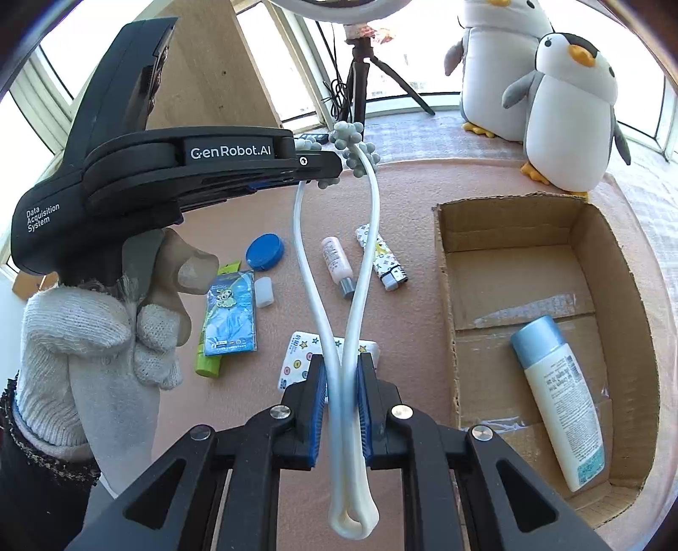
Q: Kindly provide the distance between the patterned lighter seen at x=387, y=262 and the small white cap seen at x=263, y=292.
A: 0.136 m.
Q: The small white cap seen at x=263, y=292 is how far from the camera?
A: 0.279 m.
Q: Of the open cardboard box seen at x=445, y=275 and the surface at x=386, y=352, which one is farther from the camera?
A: The surface at x=386, y=352.
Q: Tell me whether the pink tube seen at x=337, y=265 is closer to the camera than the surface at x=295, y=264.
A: Yes.
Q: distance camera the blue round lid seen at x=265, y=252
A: 0.304 m.
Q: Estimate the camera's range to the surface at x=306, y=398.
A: 0.086 m.
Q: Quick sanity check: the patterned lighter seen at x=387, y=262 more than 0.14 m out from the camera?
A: Yes.
